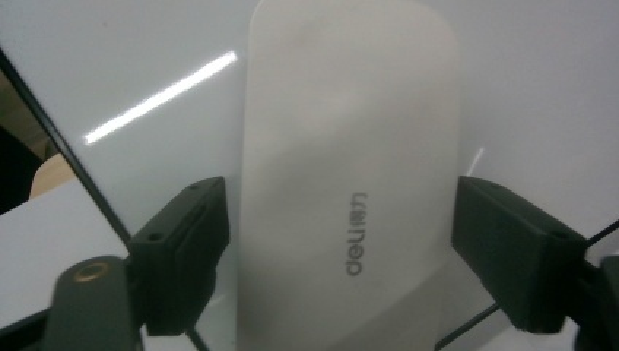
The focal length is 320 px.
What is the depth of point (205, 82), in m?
0.100
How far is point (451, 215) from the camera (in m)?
0.090
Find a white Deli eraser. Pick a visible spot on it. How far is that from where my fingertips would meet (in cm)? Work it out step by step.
Where the fingertips would meet: pixel (338, 193), depth ≈ 11.2 cm
White Deli eraser: pixel (351, 182), depth ≈ 8.7 cm
Ahead = object depth − fingertip depth = 8.7 − 11.2 = -2.5 cm
Right of the fingertips ≈ 0.1 cm
Down from the fingertips ≈ -0.5 cm
Distance = √(ahead² + right² + down²) = √((-2.5)² + 0.1² + (-0.5)²) = 2.6 cm
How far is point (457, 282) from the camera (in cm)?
11.8
